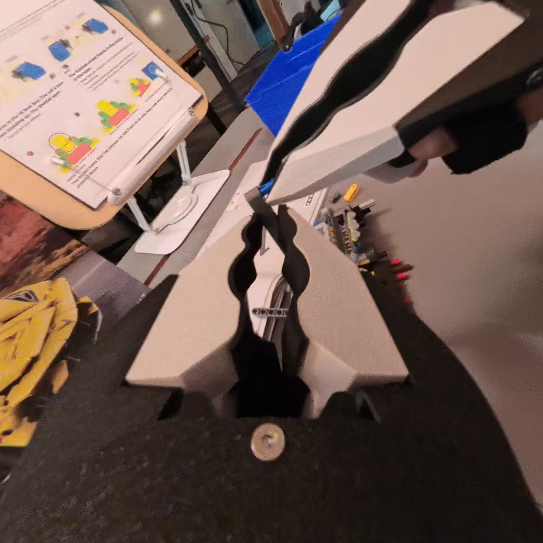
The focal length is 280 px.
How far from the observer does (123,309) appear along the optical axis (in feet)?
1.164

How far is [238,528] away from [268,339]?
229 millimetres

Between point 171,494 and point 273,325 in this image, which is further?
point 273,325

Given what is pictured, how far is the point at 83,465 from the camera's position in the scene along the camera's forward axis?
0.166ft

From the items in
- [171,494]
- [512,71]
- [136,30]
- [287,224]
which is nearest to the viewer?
[171,494]

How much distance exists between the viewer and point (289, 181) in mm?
121

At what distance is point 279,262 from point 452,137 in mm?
241

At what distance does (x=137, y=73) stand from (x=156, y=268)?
1.076ft

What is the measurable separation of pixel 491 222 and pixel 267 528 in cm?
27.3

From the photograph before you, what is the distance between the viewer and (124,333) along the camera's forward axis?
7.6 centimetres

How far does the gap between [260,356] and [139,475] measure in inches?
8.26

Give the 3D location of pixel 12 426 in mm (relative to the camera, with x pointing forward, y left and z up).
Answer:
(281, 246, -145)

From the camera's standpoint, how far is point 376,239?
280 mm

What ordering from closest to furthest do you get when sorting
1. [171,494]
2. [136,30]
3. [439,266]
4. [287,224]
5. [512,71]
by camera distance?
[171,494] < [512,71] < [287,224] < [439,266] < [136,30]

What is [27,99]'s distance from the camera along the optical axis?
364 millimetres

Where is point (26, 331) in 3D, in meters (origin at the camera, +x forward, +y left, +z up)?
(0.285, 0.244, -0.058)

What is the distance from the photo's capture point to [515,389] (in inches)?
6.67

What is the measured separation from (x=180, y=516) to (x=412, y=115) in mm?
114

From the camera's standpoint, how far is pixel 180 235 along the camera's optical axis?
1.680 feet

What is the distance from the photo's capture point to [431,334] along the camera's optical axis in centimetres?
7.6

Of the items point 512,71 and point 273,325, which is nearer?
point 512,71

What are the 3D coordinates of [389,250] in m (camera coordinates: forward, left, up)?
(0.266, -0.113, 0.022)
